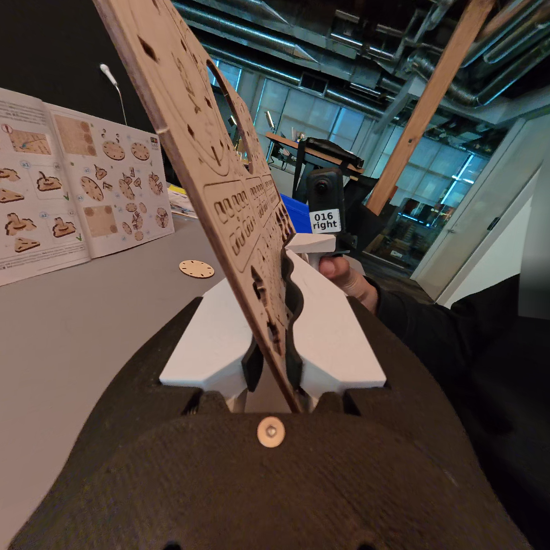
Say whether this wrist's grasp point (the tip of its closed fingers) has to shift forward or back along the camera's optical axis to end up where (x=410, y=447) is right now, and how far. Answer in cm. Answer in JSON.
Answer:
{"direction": "back", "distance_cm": 10.4}

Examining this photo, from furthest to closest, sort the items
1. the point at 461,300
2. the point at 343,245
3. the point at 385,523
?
the point at 461,300, the point at 343,245, the point at 385,523

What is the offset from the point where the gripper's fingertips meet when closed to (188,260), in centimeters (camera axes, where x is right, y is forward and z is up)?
(-14.4, 23.0, 1.0)

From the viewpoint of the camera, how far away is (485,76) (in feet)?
9.671

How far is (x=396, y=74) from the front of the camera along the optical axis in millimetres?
3745

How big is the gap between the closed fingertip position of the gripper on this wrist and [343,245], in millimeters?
105

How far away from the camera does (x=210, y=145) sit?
75 millimetres

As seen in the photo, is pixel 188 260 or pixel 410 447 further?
pixel 188 260

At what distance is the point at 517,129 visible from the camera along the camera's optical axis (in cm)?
294.2

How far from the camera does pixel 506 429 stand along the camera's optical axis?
0.249 metres

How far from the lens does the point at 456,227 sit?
11.290 ft

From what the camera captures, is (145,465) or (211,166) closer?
(145,465)

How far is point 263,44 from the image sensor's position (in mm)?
4415

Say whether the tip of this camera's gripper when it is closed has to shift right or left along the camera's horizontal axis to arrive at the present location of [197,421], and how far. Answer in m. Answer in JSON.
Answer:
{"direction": "left", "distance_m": 0.017}

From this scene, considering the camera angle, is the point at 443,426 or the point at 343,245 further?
the point at 343,245

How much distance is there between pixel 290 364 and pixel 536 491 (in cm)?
30.9

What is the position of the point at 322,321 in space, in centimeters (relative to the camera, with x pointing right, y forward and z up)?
(1.7, 8.3, -1.7)

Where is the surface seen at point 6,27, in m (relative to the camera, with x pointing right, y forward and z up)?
(-0.258, 0.222, 0.238)

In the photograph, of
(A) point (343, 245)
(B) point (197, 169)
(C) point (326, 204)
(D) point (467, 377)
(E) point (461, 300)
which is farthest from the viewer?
(E) point (461, 300)

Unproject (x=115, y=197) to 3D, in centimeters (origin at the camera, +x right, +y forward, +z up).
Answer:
(-22.3, 32.2, 10.8)

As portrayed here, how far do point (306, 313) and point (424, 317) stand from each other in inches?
13.74

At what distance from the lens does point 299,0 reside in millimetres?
3560

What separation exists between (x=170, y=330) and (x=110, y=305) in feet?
0.695

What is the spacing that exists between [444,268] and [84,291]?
4.111 meters

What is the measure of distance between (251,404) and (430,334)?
0.961 ft

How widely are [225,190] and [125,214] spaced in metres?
0.339

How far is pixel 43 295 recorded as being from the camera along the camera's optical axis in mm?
222
